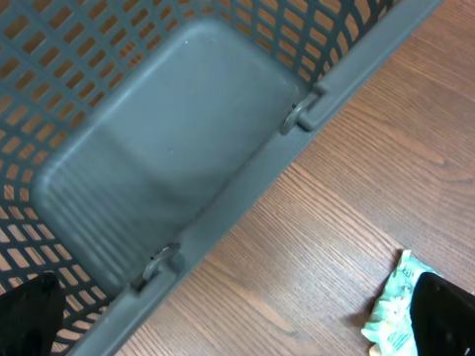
Exercise: find the lateral displacement from the fingertips to the grey basket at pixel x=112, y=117.
[1] left: 15.5 centimeters
[2] right: 15.5 centimeters
Answer:
1
L/R offset to the teal packet from the tips?
[1] right: 18.4 centimeters
[2] left: 18.4 centimeters
Answer:
1
If we only count the gripper's forward direction, how far is the grey basket from the fingertips?
[1] 78.8 centimeters
[2] 37.1 centimeters
[3] 167.1 centimeters
Answer:
2
distance from camera to the teal packet?
[1] 35.8 centimeters
[2] 18.1 centimeters
Answer:
1
